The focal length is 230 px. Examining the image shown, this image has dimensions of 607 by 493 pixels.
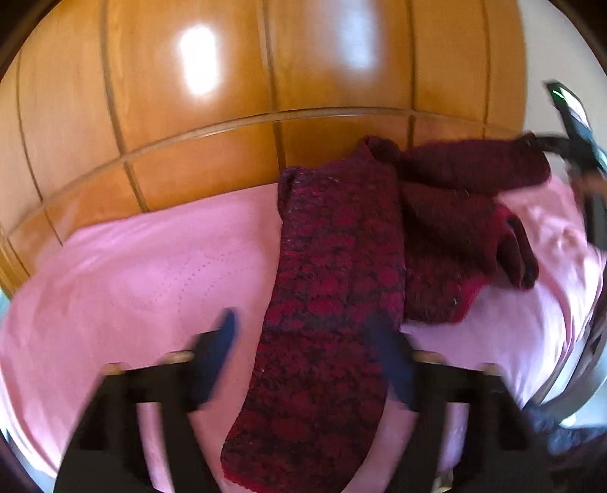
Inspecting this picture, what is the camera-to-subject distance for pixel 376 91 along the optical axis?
0.47m

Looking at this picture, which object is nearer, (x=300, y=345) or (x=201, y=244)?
(x=300, y=345)

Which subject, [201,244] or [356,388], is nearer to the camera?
[356,388]

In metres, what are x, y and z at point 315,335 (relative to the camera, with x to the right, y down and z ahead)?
(0.008, 0.067, 0.177)

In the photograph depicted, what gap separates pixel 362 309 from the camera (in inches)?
7.35

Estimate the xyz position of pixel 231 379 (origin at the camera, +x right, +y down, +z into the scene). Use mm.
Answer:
(-61, 106, 164)

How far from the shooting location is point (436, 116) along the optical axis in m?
0.55

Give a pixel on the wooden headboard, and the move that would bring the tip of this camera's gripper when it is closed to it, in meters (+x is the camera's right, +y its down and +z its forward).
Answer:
(228, 114), offset (-0.167, -0.331, 0.292)

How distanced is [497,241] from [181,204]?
60.0 cm

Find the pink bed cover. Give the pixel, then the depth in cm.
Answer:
(133, 273), 26.9 cm

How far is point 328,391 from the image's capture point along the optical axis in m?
0.14

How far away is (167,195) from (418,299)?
544mm

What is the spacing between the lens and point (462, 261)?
0.22 m

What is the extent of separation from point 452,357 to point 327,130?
52.2 cm

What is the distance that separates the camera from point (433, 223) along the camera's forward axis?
252 millimetres

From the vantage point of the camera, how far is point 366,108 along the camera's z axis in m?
0.49

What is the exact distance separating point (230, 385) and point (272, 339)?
0.175 ft

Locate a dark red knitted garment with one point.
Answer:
(342, 266)

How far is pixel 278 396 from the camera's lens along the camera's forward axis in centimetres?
14.0

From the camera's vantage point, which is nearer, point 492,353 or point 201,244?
point 492,353
